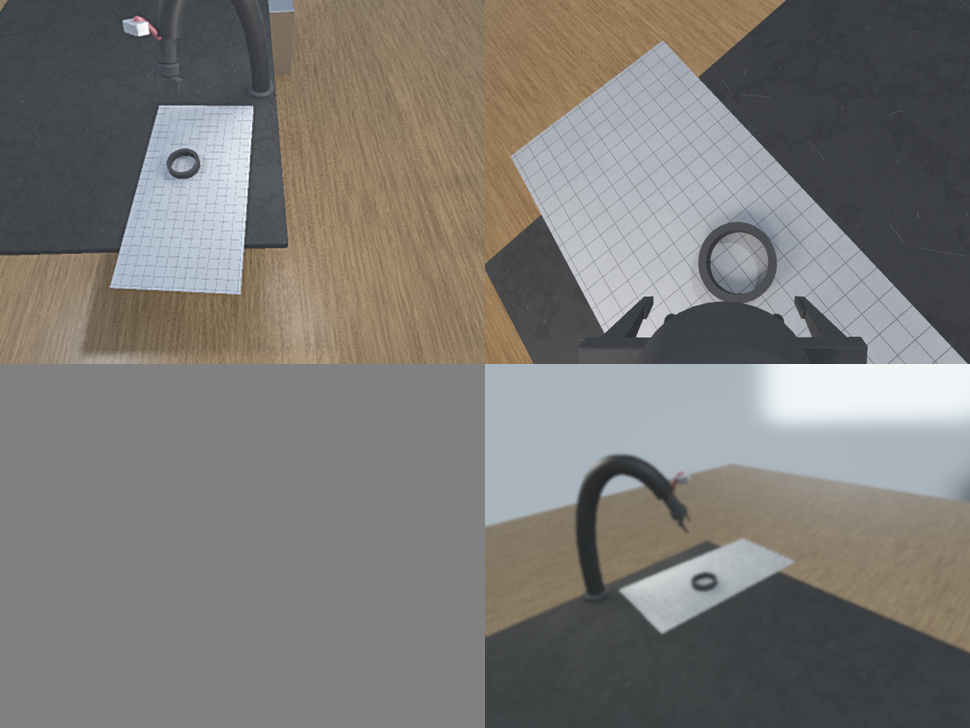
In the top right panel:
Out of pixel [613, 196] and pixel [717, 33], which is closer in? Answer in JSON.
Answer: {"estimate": "pixel [613, 196]"}
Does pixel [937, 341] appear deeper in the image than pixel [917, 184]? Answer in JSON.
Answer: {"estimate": false}
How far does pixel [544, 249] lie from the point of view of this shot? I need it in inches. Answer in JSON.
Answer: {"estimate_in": 17.5}
